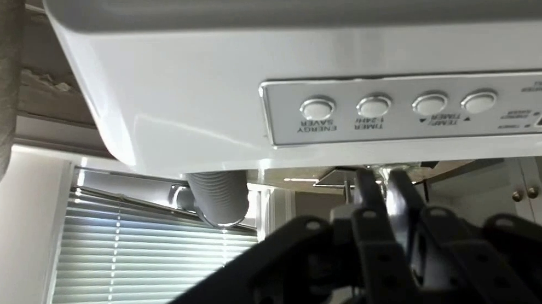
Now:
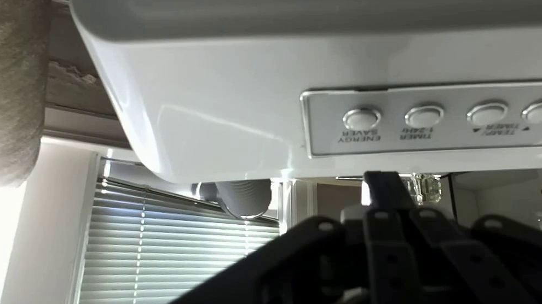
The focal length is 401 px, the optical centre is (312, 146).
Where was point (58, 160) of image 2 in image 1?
[29, 169]
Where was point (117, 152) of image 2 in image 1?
[92, 161]
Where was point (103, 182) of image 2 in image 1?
[77, 192]
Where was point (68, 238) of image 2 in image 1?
[39, 249]
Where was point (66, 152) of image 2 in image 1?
[38, 161]
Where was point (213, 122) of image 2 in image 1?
[180, 112]
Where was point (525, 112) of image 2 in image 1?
[463, 103]
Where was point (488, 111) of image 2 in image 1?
[430, 101]
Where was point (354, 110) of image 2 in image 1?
[309, 100]
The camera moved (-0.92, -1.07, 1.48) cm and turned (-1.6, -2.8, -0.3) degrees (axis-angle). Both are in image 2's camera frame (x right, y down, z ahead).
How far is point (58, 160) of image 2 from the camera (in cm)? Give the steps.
Same point in image 1: (29, 169)
Lens distortion: small
With the camera's turn undone = (29, 169) rotated by (1.6, 2.8, 0.3) degrees = (58, 156)
Shift in y = 156 - 160 = -4 px, too small to triangulate
Depth ≈ 101.2 cm
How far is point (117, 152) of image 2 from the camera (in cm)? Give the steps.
Same point in image 1: (92, 161)
Lens distortion: small
With the camera's turn undone = (92, 161) rotated by (1.6, 2.8, 0.3) degrees = (117, 148)
Shift in y = 148 - 152 = -4 px, too small to triangulate
Depth ≈ 106.5 cm
